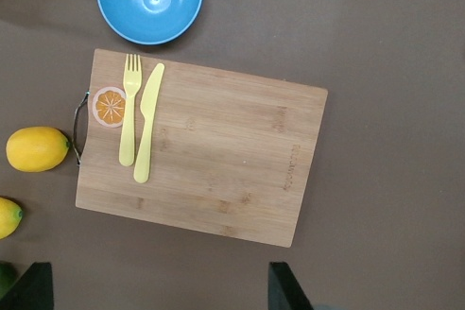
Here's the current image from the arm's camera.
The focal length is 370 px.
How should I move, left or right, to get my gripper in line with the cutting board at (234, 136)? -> right
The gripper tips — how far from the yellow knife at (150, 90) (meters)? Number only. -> 0.374
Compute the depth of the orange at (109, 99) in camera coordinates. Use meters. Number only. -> 0.521
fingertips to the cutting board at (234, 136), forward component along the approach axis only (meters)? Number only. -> 0.362
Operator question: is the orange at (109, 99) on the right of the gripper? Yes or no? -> no
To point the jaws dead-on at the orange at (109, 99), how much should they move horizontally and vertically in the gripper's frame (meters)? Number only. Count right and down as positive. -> [-0.097, -0.076]
